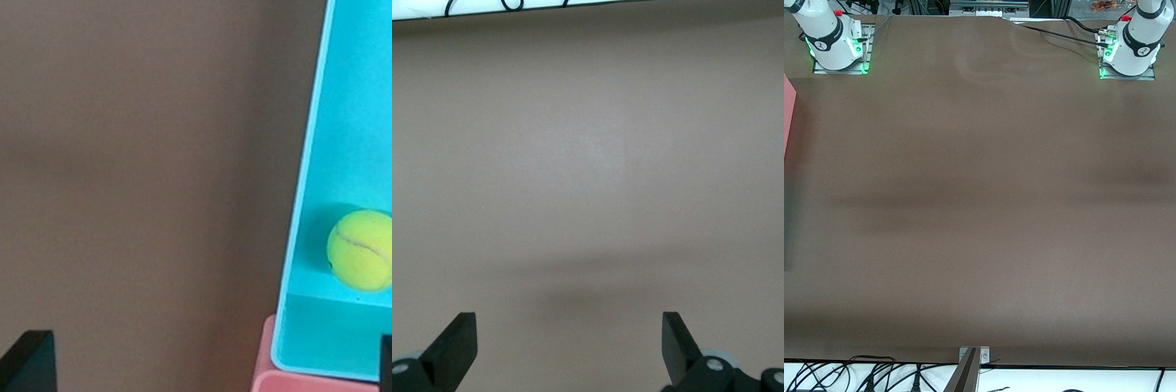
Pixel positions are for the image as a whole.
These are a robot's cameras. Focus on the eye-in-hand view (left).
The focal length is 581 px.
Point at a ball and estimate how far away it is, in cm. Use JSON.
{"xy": [367, 249], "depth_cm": 45.1}
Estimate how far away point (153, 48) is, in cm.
47.1
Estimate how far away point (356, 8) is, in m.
0.467
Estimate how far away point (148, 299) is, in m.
0.520
